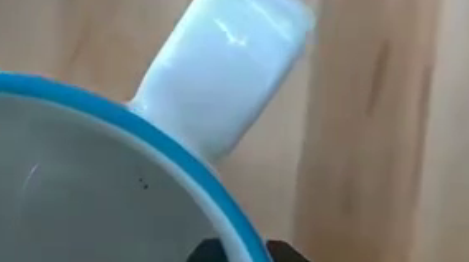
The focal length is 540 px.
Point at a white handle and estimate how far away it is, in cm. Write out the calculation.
Location: (230, 51)
Edge pixels: (176, 27), (273, 92)
Size in the image = √((273 − 176)² + (92 − 27)²) = 117 px
Physical size ≈ 1.7 cm
Distance from the camera = focal length × physical size ÷ size in the image = 540 × 1.7 ÷ 117 = 7.8 cm
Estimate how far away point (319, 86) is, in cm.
18.8
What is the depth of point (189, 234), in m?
0.097
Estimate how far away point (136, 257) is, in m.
0.100
